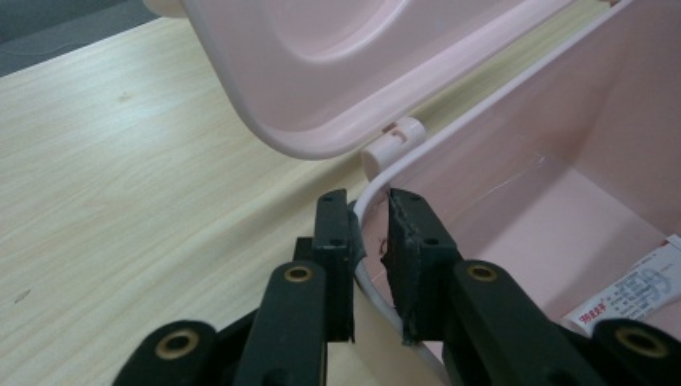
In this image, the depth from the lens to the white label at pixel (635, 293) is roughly 19.5 cm.
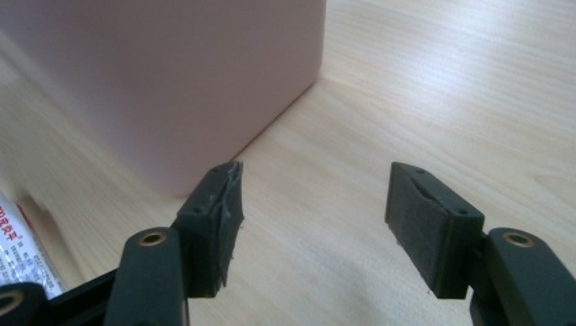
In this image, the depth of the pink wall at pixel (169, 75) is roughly 11.7 cm.
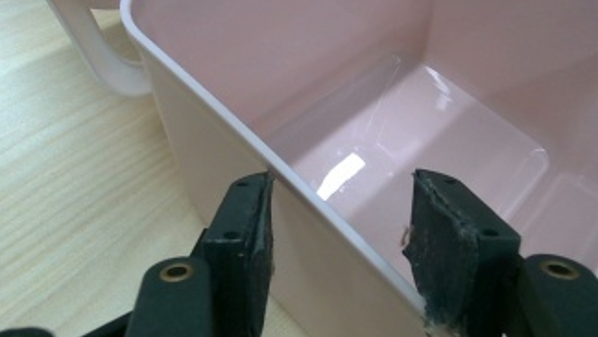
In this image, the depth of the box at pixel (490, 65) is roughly 26.3 cm.
